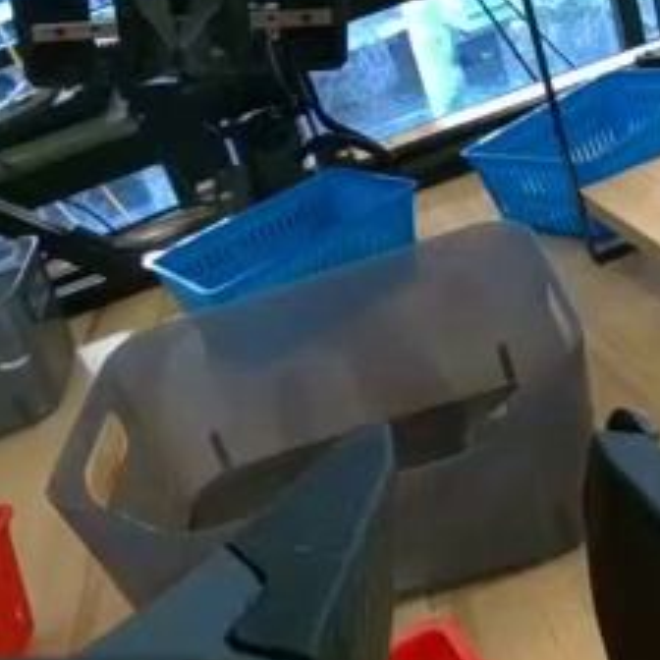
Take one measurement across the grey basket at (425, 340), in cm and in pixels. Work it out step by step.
Real size ≈ 18.0 cm
Edge pixels: (75, 526), (585, 369)
Size in pixels = √((585 − 75)² + (526 − 369)²) = 534 px
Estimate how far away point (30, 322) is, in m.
0.596
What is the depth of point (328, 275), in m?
0.439
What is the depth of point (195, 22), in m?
0.543
